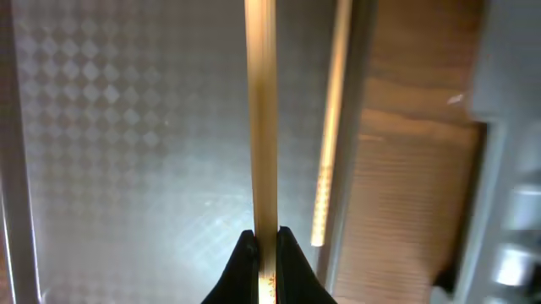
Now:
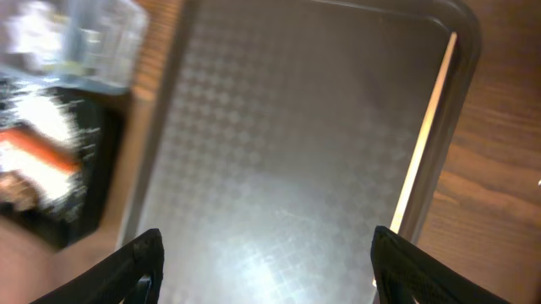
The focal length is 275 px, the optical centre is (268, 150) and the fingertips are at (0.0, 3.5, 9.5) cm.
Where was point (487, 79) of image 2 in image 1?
out of view
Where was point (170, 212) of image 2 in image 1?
[68, 227]
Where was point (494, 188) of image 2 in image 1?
[415, 116]
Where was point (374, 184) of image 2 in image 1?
[293, 140]
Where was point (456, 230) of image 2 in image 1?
[385, 168]
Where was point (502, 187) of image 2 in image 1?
[422, 113]
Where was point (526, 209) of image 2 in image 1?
[446, 131]
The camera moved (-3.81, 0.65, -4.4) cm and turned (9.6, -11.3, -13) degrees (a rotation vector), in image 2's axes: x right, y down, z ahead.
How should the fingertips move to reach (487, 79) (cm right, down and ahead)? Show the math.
Same point in image 1: out of view, so can't triangulate
Estimated depth ≈ 24.0 cm
Right of the camera ≈ 19.4 cm
Down from the camera ≈ -6.3 cm
Offset = (right, down, depth) - fingertips = (19.4, -6.3, 24.0) - (0.0, 3.5, 9.5) = (19.4, -9.8, 14.5) cm
Between the fingers? no
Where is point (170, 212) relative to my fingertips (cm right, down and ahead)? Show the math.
Same point in image 1: (68, 227)
Lens distortion: small
With the camera's turn undone = (68, 227) rotated by (-9.6, 11.3, 13) degrees = (119, 228)
Disparity in x = 119 - 170 = -51 px
Pixels from centre = 119 - 268 = -149 px
Depth = (focal length · move right - pixels from centre · move ahead) / disparity = (275 · (-3.81) - (-149) · (-4.4)) / (-51) = (-1047.75 - 655.6) / (-51) = -1703.35 / (-51) = 33.4 cm
Right of the camera = (x - centre x) · depth / focal length = (170 - 268) · 33.4 / 275 = -11.9 cm
Down from the camera = (y - centre y) · depth / focal length = (212 - 150) · 33.4 / 275 = 7.5 cm
Offset = (right, down, depth) - fingertips = (-11.9, 7.5, 33.4) - (0.0, 3.5, 9.5) = (-11.9, 4.0, 23.9) cm
Between the fingers? no
